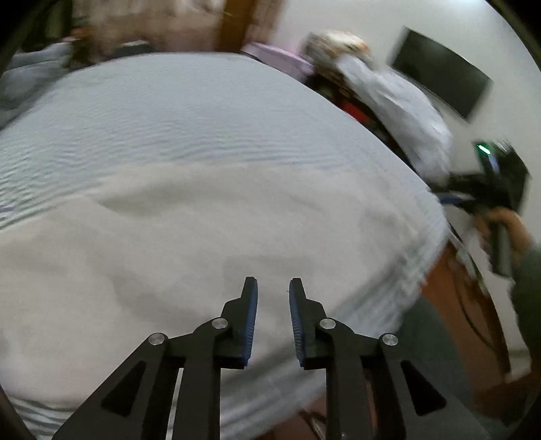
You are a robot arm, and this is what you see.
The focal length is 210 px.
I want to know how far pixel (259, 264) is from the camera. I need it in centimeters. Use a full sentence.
In this image, the depth of pixel (259, 264) is roughly 22.2 centimetres.
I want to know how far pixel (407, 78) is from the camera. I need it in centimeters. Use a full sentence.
In this image, the depth of pixel (407, 78) is roughly 128.2 centimetres.
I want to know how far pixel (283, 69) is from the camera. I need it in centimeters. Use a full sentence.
In this image, the depth of pixel (283, 69) is roughly 201.3 centimetres.
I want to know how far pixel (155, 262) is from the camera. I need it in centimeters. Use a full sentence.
In this image, the depth of pixel (155, 262) is roughly 18.5 centimetres.
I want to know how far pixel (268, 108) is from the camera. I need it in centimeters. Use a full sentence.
In this image, the depth of pixel (268, 108) is roughly 51.4 centimetres.
